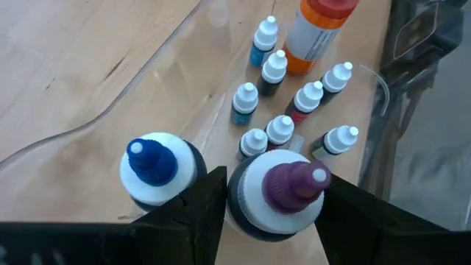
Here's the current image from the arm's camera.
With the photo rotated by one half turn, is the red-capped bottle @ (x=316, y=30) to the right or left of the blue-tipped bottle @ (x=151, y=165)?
Left.

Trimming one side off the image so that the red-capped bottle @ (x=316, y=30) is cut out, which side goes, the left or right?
Right.

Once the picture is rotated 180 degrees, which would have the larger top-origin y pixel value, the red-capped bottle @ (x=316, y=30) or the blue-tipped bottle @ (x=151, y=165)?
The red-capped bottle.

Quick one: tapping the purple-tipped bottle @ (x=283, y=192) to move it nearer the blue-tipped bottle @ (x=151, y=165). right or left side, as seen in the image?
Right.

